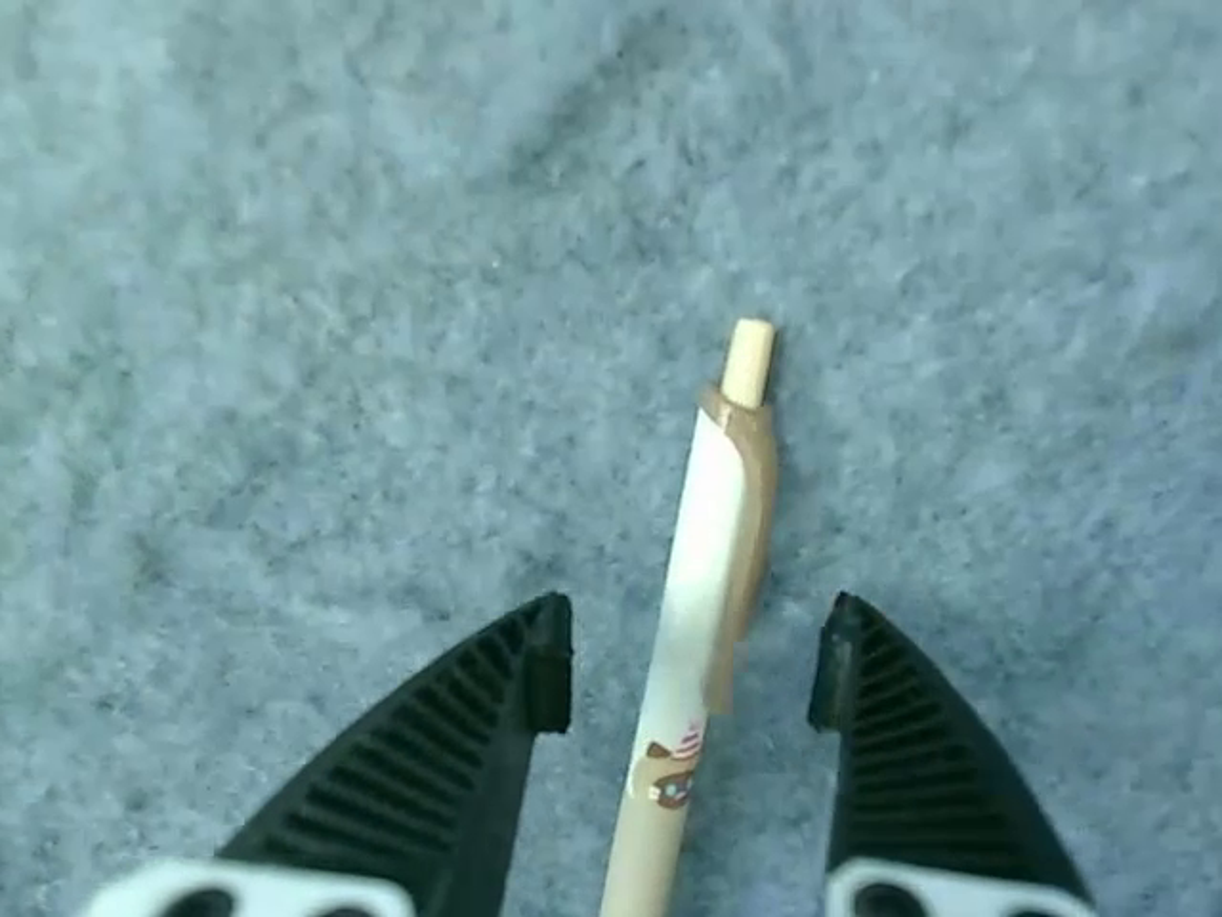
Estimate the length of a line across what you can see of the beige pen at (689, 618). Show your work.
Actual size ≈ 1.4 cm
Endpoints: (659, 613), (745, 630)
Size in the image = √((745 − 659)² + (630 − 613)²) = 88 px
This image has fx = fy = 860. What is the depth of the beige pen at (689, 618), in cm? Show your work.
Depth = focal length × actual size ÷ size in the image = 860 × 1.4 ÷ 88 = 13.7 cm
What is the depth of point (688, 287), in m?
0.12
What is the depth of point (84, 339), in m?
0.13
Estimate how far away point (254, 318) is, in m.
0.12
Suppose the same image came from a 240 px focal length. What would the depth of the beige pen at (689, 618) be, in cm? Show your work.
Depth = focal length × actual size ÷ size in the image = 240 × 1.4 ÷ 88 = 3.8 cm
